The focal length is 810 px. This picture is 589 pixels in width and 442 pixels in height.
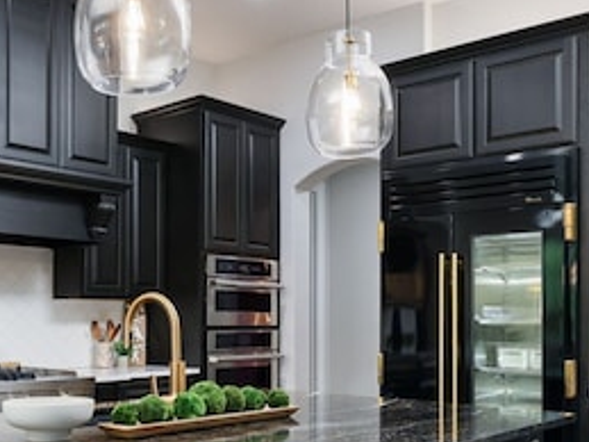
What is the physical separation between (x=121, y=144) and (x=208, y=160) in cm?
61

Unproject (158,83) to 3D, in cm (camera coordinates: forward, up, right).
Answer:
(243, 41, -41)

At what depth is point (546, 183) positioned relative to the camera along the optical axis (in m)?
4.27

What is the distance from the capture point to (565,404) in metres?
4.08

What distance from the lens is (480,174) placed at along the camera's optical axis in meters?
4.49

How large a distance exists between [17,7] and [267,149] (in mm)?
2252

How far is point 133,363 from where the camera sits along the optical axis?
5083 mm

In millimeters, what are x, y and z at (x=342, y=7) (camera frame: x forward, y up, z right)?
(5579, 1379, 287)

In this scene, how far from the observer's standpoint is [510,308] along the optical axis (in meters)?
4.39

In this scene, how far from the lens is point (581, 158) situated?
4.22 m

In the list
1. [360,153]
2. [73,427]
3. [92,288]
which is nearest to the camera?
[73,427]

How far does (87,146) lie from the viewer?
4.51m

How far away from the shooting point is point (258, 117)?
19.2 ft

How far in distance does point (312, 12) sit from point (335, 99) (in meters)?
2.81

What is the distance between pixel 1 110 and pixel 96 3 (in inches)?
79.4

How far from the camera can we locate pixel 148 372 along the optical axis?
15.6 ft

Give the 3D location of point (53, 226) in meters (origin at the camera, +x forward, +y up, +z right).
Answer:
(4.49, -0.03, -1.38)

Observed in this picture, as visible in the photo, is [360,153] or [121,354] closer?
[360,153]

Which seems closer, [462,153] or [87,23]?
[87,23]

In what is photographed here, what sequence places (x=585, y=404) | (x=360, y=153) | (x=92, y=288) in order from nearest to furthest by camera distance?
1. (x=360, y=153)
2. (x=585, y=404)
3. (x=92, y=288)

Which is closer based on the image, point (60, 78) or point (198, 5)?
point (60, 78)

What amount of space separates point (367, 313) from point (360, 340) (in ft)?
0.78

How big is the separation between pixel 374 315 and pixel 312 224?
919mm
